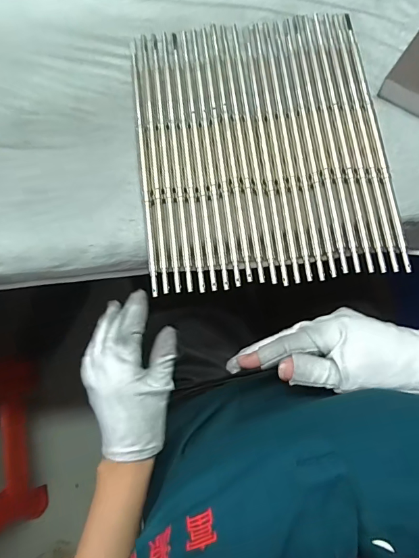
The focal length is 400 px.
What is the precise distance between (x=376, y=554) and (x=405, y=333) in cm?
16.2

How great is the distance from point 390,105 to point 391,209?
0.341ft

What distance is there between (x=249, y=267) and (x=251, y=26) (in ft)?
0.826

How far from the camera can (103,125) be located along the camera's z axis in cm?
38.3

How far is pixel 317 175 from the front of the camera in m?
0.355

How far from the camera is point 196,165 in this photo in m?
0.363

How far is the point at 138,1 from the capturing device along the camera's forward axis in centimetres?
41.7

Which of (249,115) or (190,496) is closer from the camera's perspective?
(190,496)

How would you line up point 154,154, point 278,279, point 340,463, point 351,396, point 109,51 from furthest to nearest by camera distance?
point 109,51, point 154,154, point 278,279, point 351,396, point 340,463

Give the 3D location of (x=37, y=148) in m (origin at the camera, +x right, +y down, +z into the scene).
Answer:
(-0.162, -0.123, 0.382)

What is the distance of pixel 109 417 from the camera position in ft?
1.194

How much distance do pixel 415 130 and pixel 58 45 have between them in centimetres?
35.9

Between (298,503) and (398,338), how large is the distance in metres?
0.142

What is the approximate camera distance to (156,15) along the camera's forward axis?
412 mm

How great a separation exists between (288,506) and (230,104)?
330 mm

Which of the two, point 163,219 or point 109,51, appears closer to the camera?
point 163,219

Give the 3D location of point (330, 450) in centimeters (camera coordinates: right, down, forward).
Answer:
(6.8, 9.6, 22.7)

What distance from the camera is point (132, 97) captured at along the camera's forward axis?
15.17 inches

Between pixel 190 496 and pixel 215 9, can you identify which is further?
pixel 215 9

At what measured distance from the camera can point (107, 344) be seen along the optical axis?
37.9 centimetres

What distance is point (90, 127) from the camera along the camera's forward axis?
385 mm

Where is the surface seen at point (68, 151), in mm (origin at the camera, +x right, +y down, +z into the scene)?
(-133, -120, 380)

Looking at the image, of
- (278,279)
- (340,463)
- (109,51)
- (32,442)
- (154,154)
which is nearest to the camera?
(340,463)
